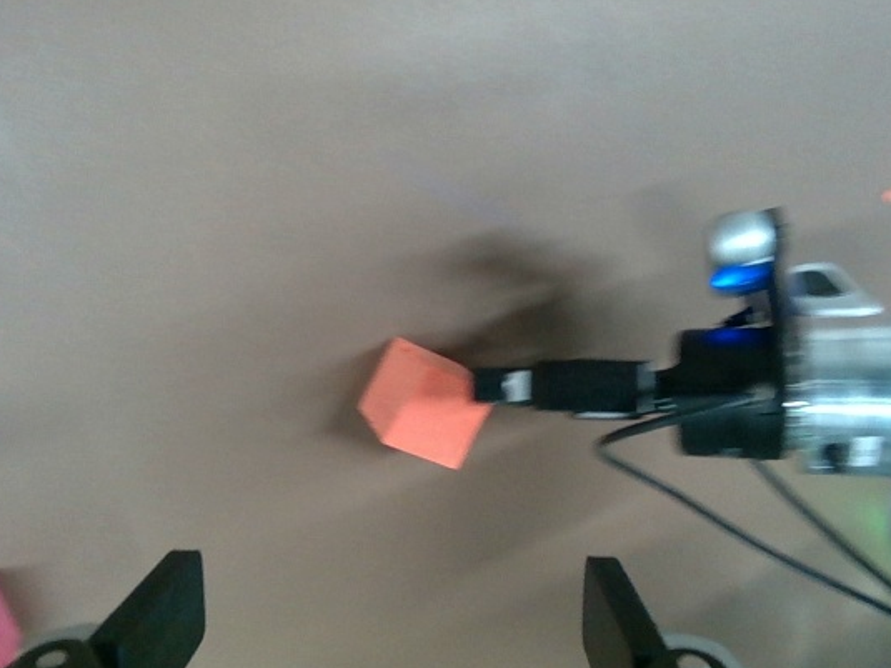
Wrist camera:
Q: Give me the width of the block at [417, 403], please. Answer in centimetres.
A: Close to 8.2 centimetres.
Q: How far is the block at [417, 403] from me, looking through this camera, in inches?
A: The block at [417, 403] sits about 16.4 inches away.
